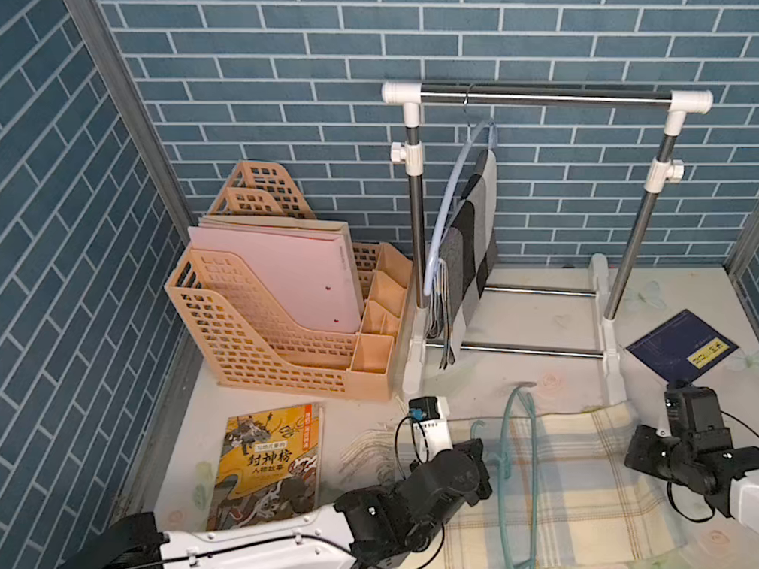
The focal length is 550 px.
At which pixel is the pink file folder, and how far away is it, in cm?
(311, 280), 92.3 cm
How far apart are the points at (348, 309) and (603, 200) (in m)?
0.56
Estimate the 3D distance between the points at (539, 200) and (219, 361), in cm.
68.3
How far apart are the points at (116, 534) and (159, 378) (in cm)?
72.8
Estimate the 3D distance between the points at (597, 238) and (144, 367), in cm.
94.5
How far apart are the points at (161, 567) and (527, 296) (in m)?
0.85
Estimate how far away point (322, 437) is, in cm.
96.0
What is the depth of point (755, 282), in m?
1.21
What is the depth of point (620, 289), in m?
1.01
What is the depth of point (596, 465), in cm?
92.5
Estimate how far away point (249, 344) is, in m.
0.92
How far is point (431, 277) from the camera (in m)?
0.74
